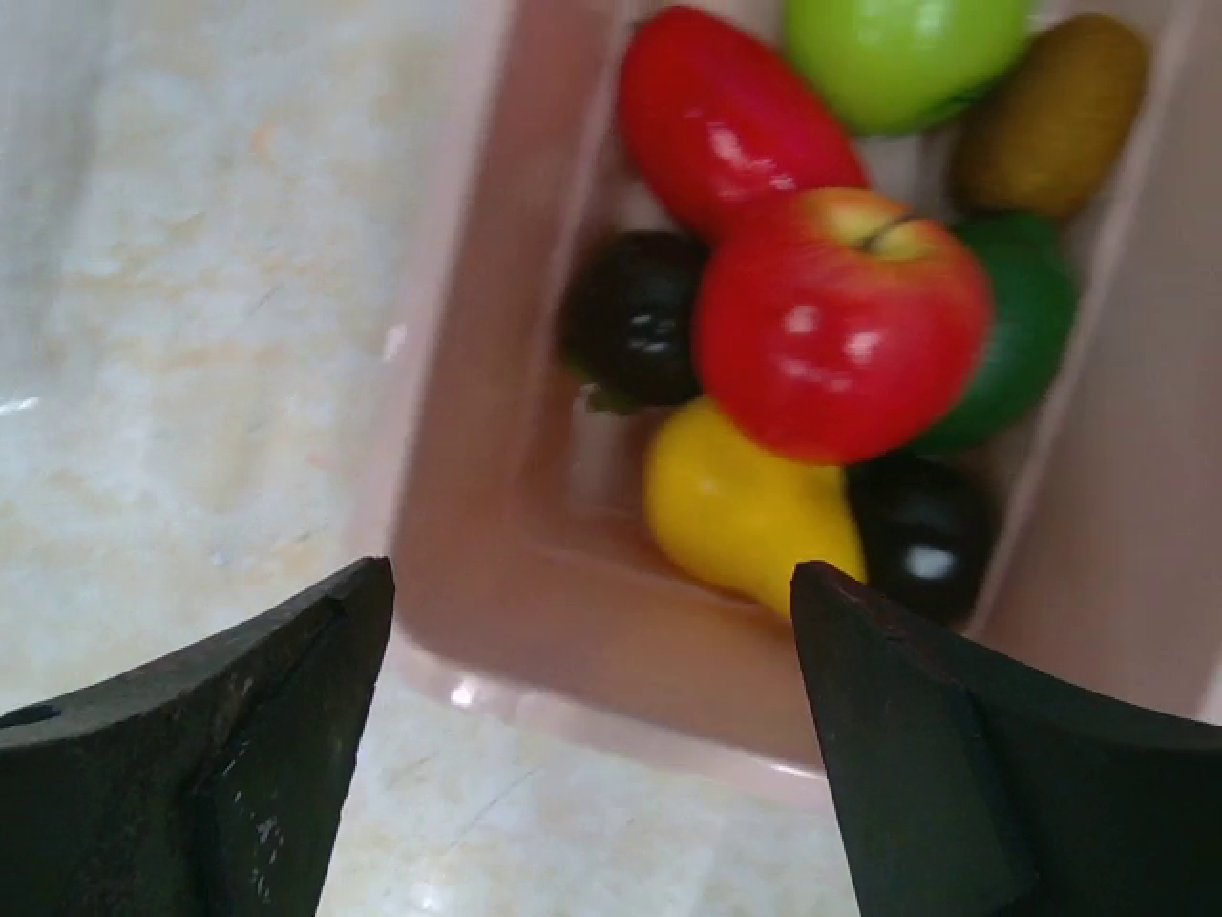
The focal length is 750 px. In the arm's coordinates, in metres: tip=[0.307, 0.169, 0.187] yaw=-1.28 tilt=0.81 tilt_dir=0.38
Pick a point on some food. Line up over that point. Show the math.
Food: pixel (841, 325)
Where the gripper would land: (634, 484)
Offset right in the picture ≈ 0.058 m
Offset up in the picture ≈ 0.054 m
Picture right, in the arm's axes = (cos(yaw), sin(yaw)) = (cos(-1.28), sin(-1.28)) = (0.287, -0.958)
Picture up, in the arm's axes = (-sin(yaw), cos(yaw)) = (0.958, 0.287)
Move = offset right × picture right + offset up × picture up = 0.058 × (0.287, -0.958) + 0.054 × (0.958, 0.287) = (0.068, -0.040) m
Target = tip + move = (0.307, 0.169) + (0.068, -0.040) = (0.375, 0.129) m
Length of the move = √(0.068² + (-0.040)²) = 0.079 m
Lined up already (within 0.02 m)? 0.079 ≥ 0.02, so no
